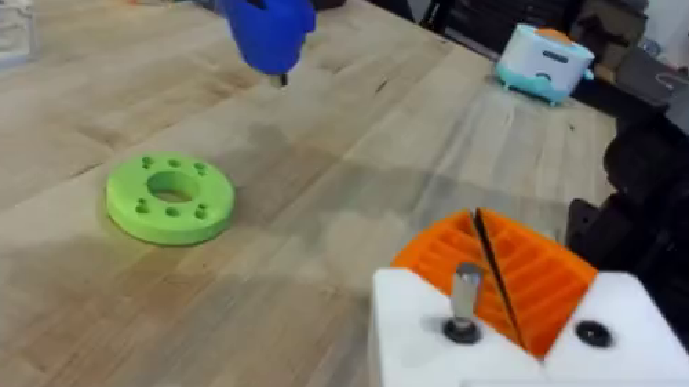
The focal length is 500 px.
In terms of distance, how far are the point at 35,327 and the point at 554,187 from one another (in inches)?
21.38

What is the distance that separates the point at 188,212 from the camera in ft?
1.158

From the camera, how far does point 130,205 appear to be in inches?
13.44

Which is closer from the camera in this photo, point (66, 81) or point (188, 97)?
point (66, 81)

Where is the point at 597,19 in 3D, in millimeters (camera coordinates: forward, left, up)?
(1836, -926, 634)

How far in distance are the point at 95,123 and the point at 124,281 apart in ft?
0.587

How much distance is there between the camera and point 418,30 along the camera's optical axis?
3.064ft

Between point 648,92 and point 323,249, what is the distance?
72.00 inches

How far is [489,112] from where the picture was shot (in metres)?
0.733

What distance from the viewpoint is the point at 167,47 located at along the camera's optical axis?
1.899ft

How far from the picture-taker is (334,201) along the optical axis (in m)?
0.448

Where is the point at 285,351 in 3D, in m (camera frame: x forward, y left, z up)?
(0.312, 0.037, -0.099)

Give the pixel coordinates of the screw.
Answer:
(466, 299)

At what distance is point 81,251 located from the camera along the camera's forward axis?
1.064 feet

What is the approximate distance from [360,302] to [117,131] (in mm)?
252

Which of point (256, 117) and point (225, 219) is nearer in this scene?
point (225, 219)

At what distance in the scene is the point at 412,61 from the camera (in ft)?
2.619

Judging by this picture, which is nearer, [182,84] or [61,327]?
[61,327]
